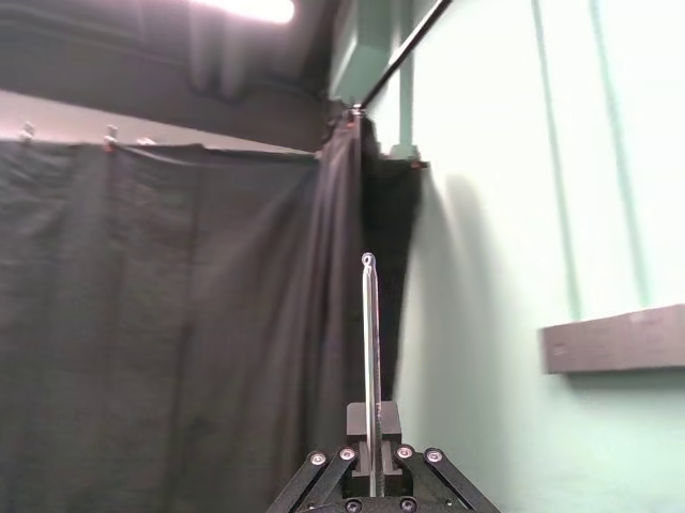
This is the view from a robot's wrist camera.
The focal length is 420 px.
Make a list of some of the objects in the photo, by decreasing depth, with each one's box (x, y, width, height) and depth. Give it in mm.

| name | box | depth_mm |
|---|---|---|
| black curtain rod | [355, 0, 98, 110] | 1716 |
| black curtain | [0, 119, 420, 394] | 1216 |
| gray wall box | [541, 305, 144, 69] | 600 |

